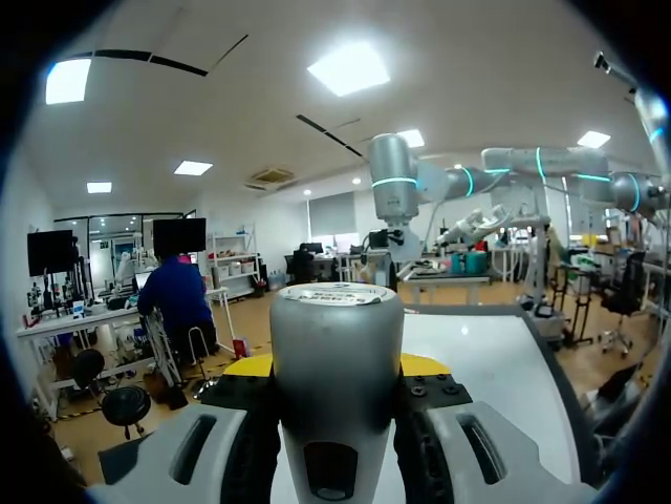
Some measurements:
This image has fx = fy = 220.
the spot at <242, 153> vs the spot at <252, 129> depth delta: 62 centimetres
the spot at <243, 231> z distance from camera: 489 centimetres
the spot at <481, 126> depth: 233 centimetres
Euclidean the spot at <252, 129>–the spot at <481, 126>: 323 centimetres
